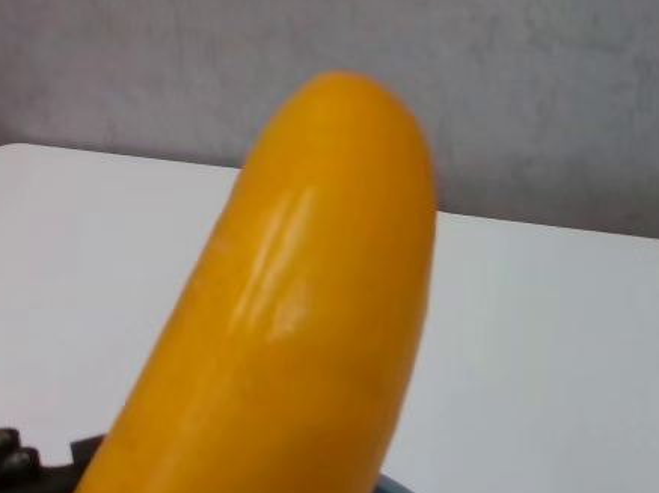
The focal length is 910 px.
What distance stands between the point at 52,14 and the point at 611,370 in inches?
17.55

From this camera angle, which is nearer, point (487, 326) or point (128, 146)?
point (487, 326)

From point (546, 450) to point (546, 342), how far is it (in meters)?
0.066

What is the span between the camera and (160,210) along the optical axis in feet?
1.952

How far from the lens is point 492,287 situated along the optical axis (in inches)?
18.90

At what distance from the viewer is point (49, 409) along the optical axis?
441 millimetres

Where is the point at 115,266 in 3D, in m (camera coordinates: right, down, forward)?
(-0.128, 0.012, 0.548)

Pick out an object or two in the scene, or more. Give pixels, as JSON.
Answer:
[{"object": "banana", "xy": [290, 377]}]

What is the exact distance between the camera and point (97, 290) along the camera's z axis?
0.528 m

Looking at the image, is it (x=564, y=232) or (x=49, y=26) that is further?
(x=49, y=26)

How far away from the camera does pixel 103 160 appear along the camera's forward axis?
666mm

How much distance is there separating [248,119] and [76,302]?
175 mm

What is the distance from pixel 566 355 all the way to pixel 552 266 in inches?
2.73

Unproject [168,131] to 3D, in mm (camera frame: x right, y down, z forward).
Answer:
(-115, -82, 657)

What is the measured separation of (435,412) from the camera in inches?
16.38

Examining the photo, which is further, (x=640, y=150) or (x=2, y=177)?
(x=2, y=177)

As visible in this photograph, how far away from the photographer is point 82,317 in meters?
0.506

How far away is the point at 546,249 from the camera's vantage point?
0.498 meters
